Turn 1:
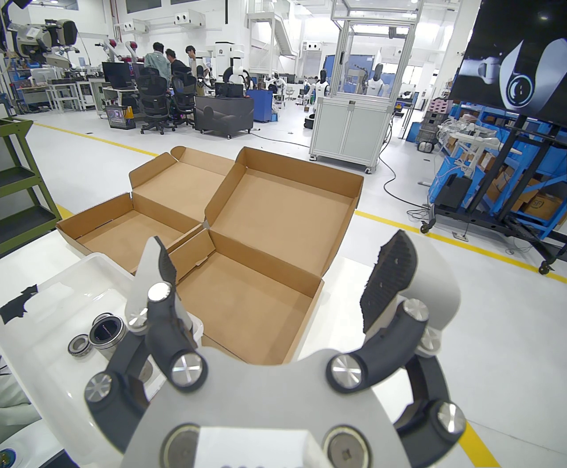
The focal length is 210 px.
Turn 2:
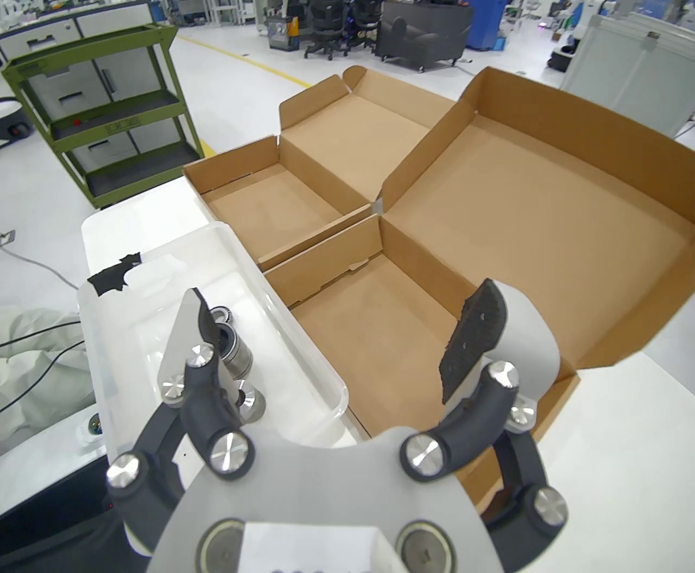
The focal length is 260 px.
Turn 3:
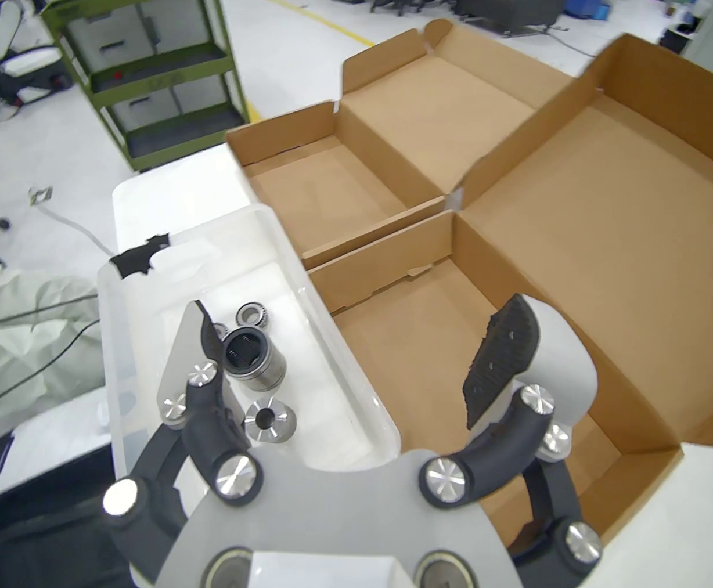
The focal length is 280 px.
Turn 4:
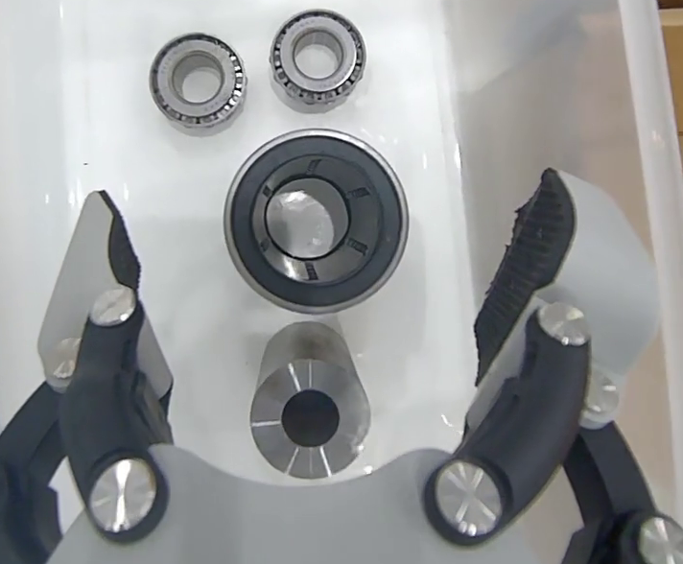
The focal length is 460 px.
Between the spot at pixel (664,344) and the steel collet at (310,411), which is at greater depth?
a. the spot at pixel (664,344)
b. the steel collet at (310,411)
b. the steel collet at (310,411)
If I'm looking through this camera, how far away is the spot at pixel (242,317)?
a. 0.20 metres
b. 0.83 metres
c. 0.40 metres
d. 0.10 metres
a. 0.20 metres
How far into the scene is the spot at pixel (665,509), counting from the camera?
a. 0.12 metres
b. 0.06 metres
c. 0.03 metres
a. 0.12 metres
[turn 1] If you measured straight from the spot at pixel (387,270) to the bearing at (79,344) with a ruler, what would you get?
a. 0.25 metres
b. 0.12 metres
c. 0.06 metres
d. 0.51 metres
d. 0.51 metres
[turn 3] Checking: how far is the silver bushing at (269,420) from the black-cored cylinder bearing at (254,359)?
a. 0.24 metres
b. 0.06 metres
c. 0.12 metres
b. 0.06 metres
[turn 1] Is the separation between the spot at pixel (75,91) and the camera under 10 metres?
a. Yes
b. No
a. Yes
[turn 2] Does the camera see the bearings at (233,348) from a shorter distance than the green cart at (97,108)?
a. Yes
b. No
a. Yes
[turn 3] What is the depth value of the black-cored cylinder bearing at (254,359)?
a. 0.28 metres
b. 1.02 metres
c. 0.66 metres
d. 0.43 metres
a. 0.28 metres
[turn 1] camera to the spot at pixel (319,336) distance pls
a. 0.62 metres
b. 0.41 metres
b. 0.41 metres
